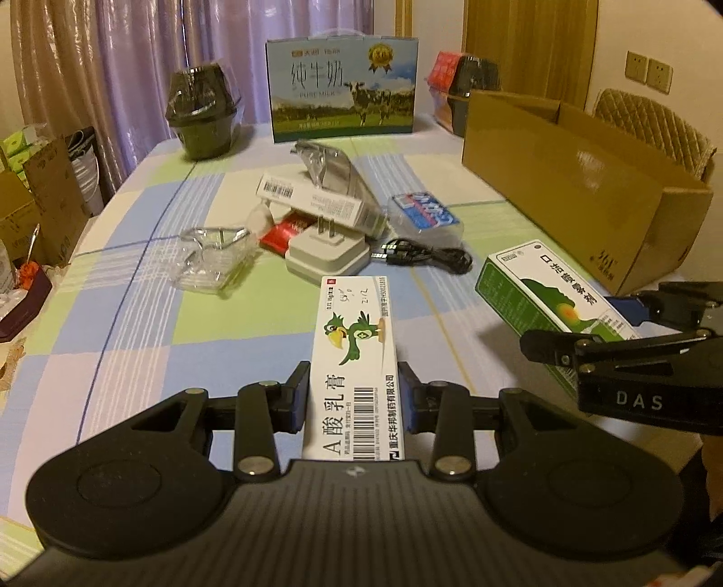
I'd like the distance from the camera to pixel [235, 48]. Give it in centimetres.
It's 106.7 cm away.
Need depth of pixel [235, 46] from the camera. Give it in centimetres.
106.1 cm or so.
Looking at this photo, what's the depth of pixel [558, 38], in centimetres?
Somewhere near 63.7 cm.
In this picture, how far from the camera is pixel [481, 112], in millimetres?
419 mm, roughly.
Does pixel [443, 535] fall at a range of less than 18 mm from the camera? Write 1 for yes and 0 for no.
0
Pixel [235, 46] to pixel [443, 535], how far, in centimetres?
155.0 cm
